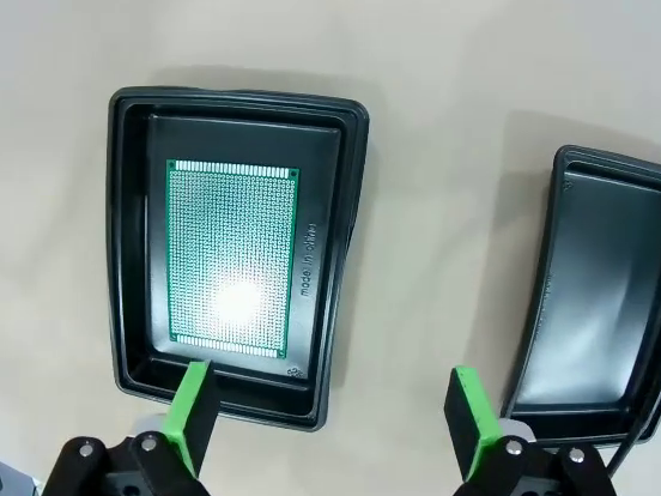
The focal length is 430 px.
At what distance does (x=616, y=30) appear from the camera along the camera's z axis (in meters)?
0.20

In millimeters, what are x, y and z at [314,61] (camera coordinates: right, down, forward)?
(-9, -103, 220)

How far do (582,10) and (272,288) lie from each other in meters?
0.26

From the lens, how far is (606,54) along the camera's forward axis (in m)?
0.20

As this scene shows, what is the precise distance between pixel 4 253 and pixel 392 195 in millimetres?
294

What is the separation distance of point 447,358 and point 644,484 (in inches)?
10.68

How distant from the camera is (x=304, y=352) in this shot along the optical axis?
26.2cm

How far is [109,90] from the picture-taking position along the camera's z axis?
9.11 inches

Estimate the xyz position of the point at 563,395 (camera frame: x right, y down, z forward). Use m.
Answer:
(0.164, 0.103, 0.258)

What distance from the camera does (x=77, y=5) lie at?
0.712 feet

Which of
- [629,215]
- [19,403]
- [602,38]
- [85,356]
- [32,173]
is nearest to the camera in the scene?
[602,38]

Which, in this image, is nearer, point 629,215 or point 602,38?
point 602,38

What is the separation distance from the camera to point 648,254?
23.0cm

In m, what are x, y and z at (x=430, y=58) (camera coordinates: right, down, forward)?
(0.055, -0.104, 0.215)

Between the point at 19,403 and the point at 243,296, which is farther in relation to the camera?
the point at 19,403

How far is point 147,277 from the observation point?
0.26 meters

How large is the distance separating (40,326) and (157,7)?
25.0 cm

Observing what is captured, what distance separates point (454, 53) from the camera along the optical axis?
213 millimetres

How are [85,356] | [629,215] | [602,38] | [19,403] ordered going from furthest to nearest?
[19,403]
[85,356]
[629,215]
[602,38]

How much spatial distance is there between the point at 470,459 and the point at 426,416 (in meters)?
0.18

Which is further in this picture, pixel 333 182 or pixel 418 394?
pixel 418 394

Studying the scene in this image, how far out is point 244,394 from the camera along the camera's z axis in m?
0.26

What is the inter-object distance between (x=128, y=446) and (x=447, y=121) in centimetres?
21.2
